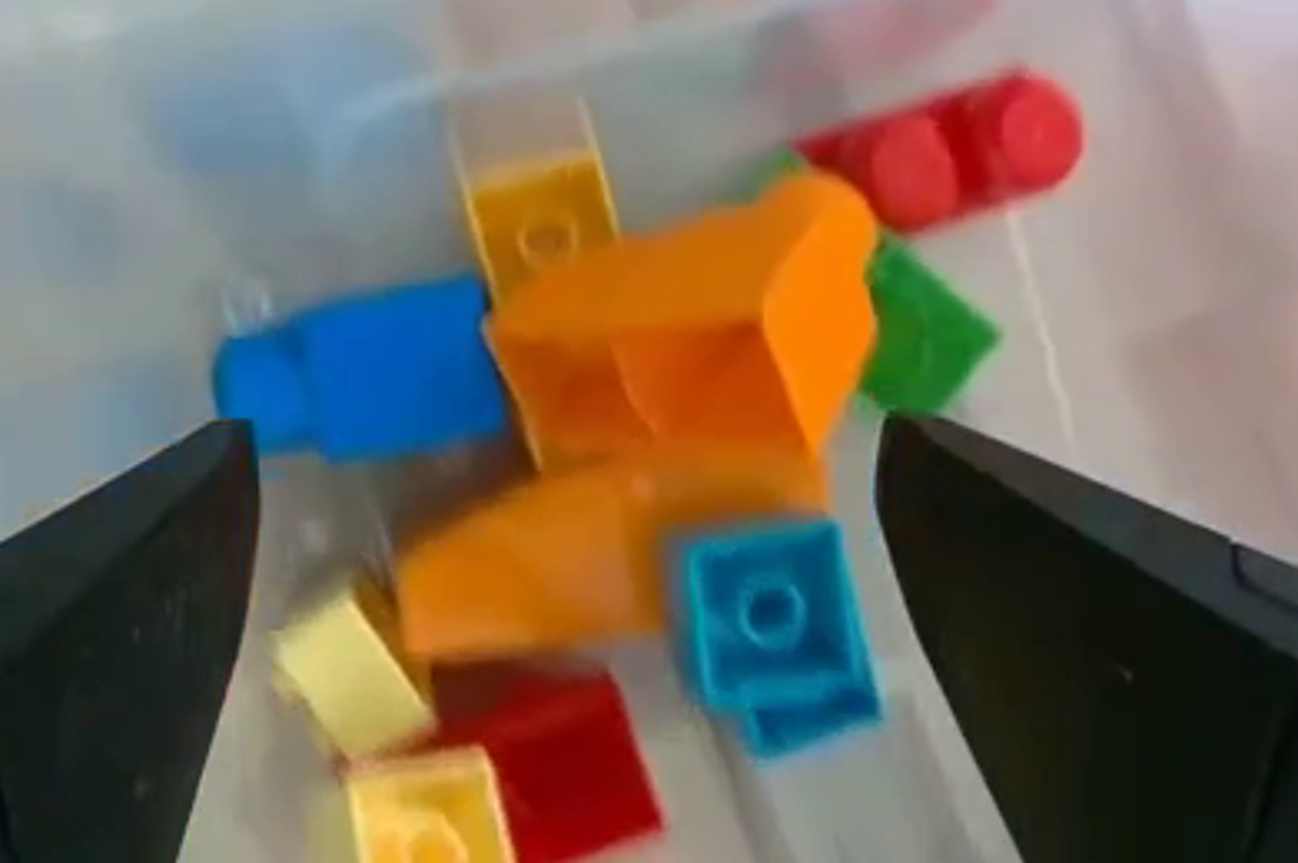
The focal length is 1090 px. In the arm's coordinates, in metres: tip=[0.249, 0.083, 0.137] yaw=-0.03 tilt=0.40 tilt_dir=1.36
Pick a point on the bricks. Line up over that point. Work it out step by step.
Bricks: pixel (682, 350)
Where the gripper would land: (503, 401)
Gap right in the picture ≈ 0.030 m
Gap up in the picture ≈ 0.011 m
Picture right, in the arm's axes = (cos(yaw), sin(yaw)) = (cos(-0.03), sin(-0.03)) = (1.000, -0.030)
Picture up, in the arm's axes = (-sin(yaw), cos(yaw)) = (0.030, 1.000)
Move = gap right * picture right + gap up * picture up = 0.030 * (1.000, -0.030) + 0.011 * (0.030, 1.000) = (0.030, 0.010) m
Target = tip + move = (0.249, 0.083) + (0.030, 0.010) = (0.279, 0.093) m
Length of the move = sqrt(0.030^2 + 0.010^2) = 0.032 m
Already lined up (within 0.02 m)? 0.032 >= 0.02, so no
